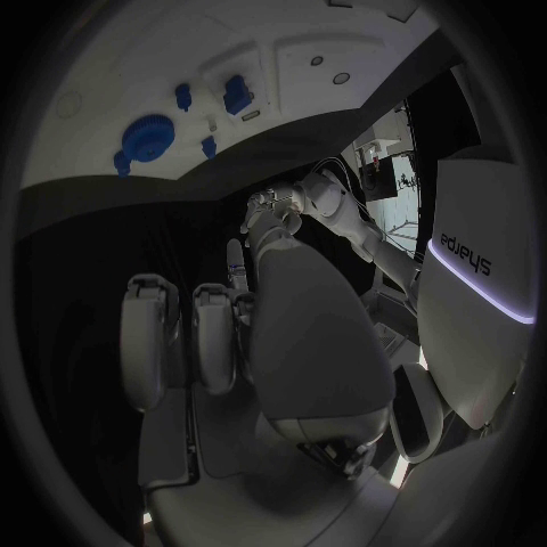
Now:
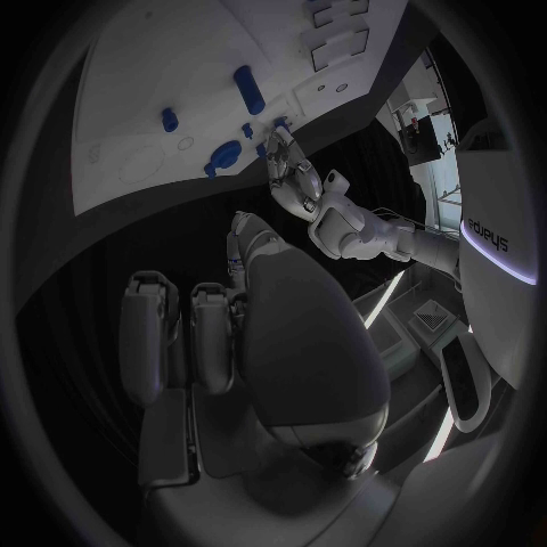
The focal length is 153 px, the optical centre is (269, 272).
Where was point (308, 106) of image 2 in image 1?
[287, 90]
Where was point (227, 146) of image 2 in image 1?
[147, 123]
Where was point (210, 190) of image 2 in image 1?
[138, 197]
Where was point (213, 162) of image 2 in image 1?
[125, 148]
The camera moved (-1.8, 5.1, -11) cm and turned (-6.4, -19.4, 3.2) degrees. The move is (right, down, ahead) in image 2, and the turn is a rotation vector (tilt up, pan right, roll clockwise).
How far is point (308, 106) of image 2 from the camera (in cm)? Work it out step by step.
Match in image 1: (287, 90)
Lens distortion: too large to triangulate
Depth by eye ≈ 21.0 cm
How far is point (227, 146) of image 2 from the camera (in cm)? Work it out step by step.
Match in image 1: (147, 123)
Lens distortion: too large to triangulate
Depth by eye ≈ 22.5 cm
